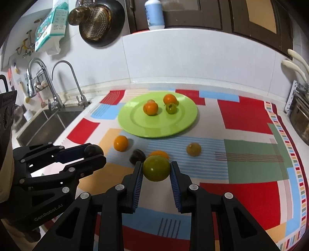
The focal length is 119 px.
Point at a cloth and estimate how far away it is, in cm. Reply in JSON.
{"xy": [247, 118], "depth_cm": 28.3}
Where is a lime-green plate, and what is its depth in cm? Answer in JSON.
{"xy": [135, 124], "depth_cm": 30.2}
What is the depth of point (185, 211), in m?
0.064
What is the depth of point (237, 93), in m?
0.346
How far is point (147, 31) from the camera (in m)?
0.296
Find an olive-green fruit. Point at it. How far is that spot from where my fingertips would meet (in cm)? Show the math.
Where the fingertips would meet: at (157, 165), depth ≈ 12.9 cm
Olive-green fruit: at (156, 168), depth ≈ 10.4 cm
Forward = object depth - fingertip depth = 10.4 - 12.9 = -2.5 cm
Right of the fingertips ≈ -0.1 cm
Down from the fingertips ≈ -0.4 cm
Straight-line distance = √(forward² + right² + down²) = √((-2.5)² + (-0.1)² + (-0.4)²) = 2.5 cm
